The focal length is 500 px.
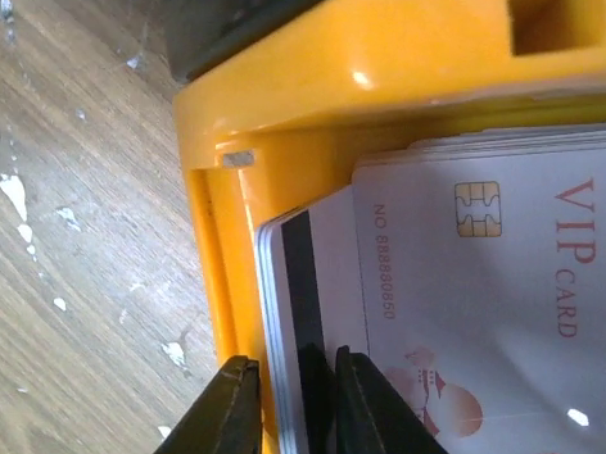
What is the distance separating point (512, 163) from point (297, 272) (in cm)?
4.2

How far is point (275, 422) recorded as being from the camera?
8.2 cm

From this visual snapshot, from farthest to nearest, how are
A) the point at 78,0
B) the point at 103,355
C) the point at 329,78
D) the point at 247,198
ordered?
the point at 103,355 > the point at 78,0 > the point at 247,198 > the point at 329,78

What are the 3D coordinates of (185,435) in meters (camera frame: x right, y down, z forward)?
(-0.015, 0.027, 0.065)

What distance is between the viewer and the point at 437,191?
0.094 metres

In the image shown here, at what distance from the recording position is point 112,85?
13.2 cm

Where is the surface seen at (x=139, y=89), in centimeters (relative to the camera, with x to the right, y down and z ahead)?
(-4.3, -3.7, 13.1)

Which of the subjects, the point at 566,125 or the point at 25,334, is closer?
the point at 566,125

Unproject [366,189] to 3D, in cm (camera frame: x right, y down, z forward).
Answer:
(1.2, -0.7, 9.9)

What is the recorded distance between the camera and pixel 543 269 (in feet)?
0.299

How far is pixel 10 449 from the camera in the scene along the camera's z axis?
165mm

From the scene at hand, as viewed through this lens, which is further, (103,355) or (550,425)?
(103,355)

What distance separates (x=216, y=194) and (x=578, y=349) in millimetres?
73

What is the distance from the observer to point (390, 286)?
10.2cm

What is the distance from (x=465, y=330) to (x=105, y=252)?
9.9 centimetres

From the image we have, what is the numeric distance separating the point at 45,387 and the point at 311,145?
124 mm

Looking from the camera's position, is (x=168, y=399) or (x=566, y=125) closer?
(x=566, y=125)

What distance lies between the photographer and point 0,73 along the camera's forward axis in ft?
0.456

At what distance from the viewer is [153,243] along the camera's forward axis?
13.9 cm

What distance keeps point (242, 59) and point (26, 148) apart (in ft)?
0.352

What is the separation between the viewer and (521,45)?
0.042 metres

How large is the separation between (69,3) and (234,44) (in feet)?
0.302

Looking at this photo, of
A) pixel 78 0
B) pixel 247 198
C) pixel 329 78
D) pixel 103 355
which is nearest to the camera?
pixel 329 78
